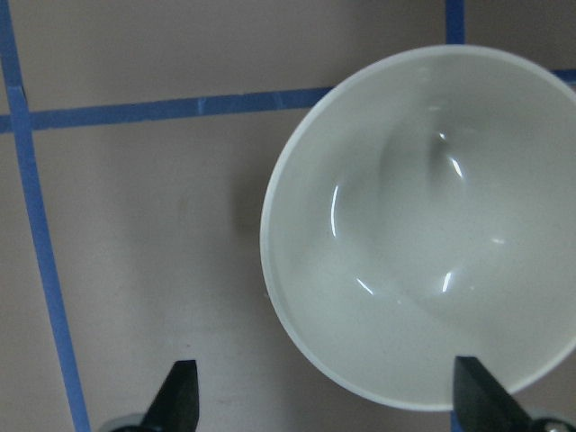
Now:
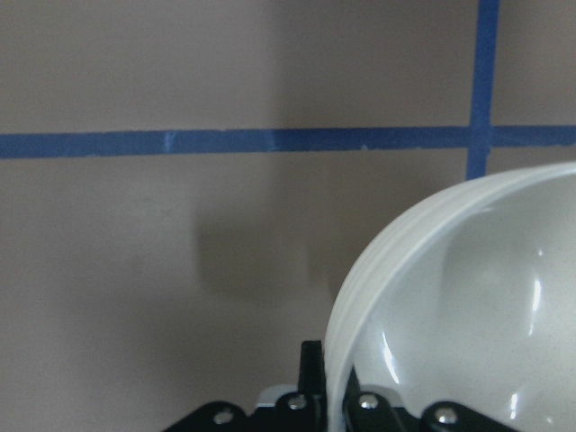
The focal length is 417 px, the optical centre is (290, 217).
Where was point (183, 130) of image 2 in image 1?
[213, 98]
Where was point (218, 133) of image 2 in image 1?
[241, 98]
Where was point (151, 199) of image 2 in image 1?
[192, 154]
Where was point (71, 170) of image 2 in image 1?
[132, 134]
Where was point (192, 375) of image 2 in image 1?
[230, 297]
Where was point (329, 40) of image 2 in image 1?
[327, 15]
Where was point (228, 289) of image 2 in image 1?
[255, 226]
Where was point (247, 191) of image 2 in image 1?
[266, 144]
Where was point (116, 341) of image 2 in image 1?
[171, 269]
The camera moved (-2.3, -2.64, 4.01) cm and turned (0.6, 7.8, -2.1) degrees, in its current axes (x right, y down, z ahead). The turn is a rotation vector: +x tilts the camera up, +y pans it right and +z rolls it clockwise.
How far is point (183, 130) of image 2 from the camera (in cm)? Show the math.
In image 1: (213, 98)
Lens distortion: small
With the camera's turn undone = (213, 98) rotated by (-0.6, -7.8, 2.1) degrees = (157, 95)
Parallax in y = 95 - 130 = -35 px
Pixels from centre = 95 - 217 = -122 px
Depth = (focal length * move down - pixels from centre * move ahead) / parallax = (417 * (-2.64) - (-122) * 4.01) / (-35) = (-1100.88 - (-489.22)) / (-35) = -611.66 / (-35) = 17.5 cm
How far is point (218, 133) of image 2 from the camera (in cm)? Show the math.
In image 1: (241, 98)
Lens distortion: small
With the camera's turn undone = (241, 98) rotated by (-0.6, -7.8, 2.1) degrees = (187, 97)
Parallax in y = 97 - 133 = -36 px
Pixels from centre = 97 - 217 = -120 px
Depth = (focal length * move down - pixels from centre * move ahead) / parallax = (417 * (-2.64) - (-120) * 4.01) / (-36) = (-1100.88 - (-481.2)) / (-36) = -619.68 / (-36) = 17.2 cm
